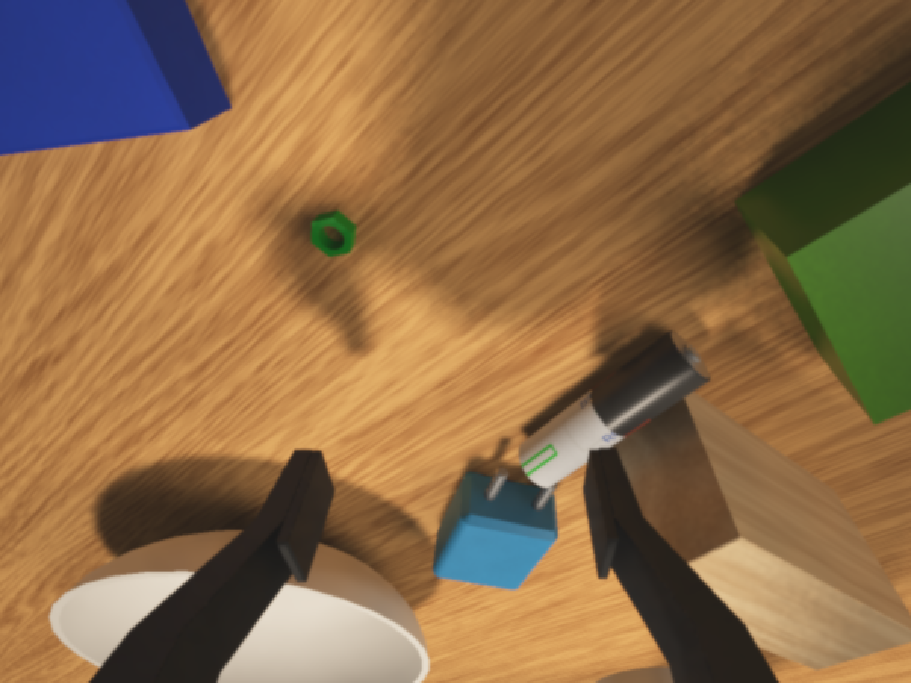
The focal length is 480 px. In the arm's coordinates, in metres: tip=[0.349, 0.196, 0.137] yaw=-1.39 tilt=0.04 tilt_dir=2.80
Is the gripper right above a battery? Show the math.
Battery: pixel (615, 408)
Going straight down, the gripper lands at: (467, 373)
Gap right in the image ≈ 0.045 m
Gap up in the image ≈ 0.000 m
Image right, in the arm's axes = (cos(yaw), sin(yaw)) = (cos(-1.39), sin(-1.39)) = (0.180, -0.984)
Image up, in the arm's axes = (-sin(yaw), cos(yaw)) = (0.984, 0.180)
Move = gap right · image right + gap up · image up = 0.045 · (0.180, -0.984) + 0.000 · (0.984, 0.180) = (0.008, -0.044) m
Goal = tip + move = (0.349, 0.196) + (0.008, -0.044) = (0.357, 0.152) m
Length of the move = √(0.008² + (-0.044)²) = 0.045 m
Lined up (within 0.02 m)? 0.045 ≥ 0.02, so no
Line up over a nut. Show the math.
Nut: pixel (326, 240)
Going straight down, the gripper lands at: (467, 373)
Gap right in the image ≈ -0.033 m
Gap up in the image ≈ 0.046 m
Image right, in the arm's axes = (cos(yaw), sin(yaw)) = (cos(-1.39), sin(-1.39)) = (0.180, -0.984)
Image up, in the arm's axes = (-sin(yaw), cos(yaw)) = (0.984, 0.180)
Move = gap right · image right + gap up · image up = -0.033 · (0.180, -0.984) + 0.046 · (0.984, 0.180) = (0.039, 0.041) m
Goal = tip + move = (0.349, 0.196) + (0.039, 0.041) = (0.388, 0.237) m
Length of the move = √(0.039² + 0.041²) = 0.057 m
Lined up to begin with (within 0.02 m)? 0.057 ≥ 0.02, so no
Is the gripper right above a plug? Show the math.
Plug: pixel (495, 530)
Going straight down, the gripper lands at: (467, 373)
Gap right in the image ≈ 0.009 m
Gap up in the image ≈ -0.055 m
Image right, in the arm's axes = (cos(yaw), sin(yaw)) = (cos(-1.39), sin(-1.39)) = (0.180, -0.984)
Image up, in the arm's axes = (-sin(yaw), cos(yaw)) = (0.984, 0.180)
Move = gap right · image right + gap up · image up = 0.009 · (0.180, -0.984) + (-0.055) · (0.984, 0.180) = (-0.053, -0.019) m
Goal = tip + move = (0.349, 0.196) + (-0.053, -0.019) = (0.296, 0.177) m
Length of the move = √((-0.053)² + (-0.019)²) = 0.056 m
Lined up (within 0.02 m)? 0.056 ≥ 0.02, so no
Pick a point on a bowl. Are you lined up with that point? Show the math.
Bowl: pixel (285, 644)
Going straight down, the gripper lands at: (467, 373)
Gap right in the image ≈ -0.109 m
Gap up in the image ≈ -0.189 m
Image right, in the arm's axes = (cos(yaw), sin(yaw)) = (cos(-1.39), sin(-1.39)) = (0.180, -0.984)
Image up, in the arm's axes = (-sin(yaw), cos(yaw)) = (0.984, 0.180)
Move = gap right · image right + gap up · image up = -0.109 · (0.180, -0.984) + (-0.189) · (0.984, 0.180) = (-0.206, 0.073) m
Goal = tip + move = (0.349, 0.196) + (-0.206, 0.073) = (0.143, 0.269) m
Length of the move = √((-0.206)² + 0.073²) = 0.219 m
Lined up (within 0.02 m)? 0.219 ≥ 0.02, so no
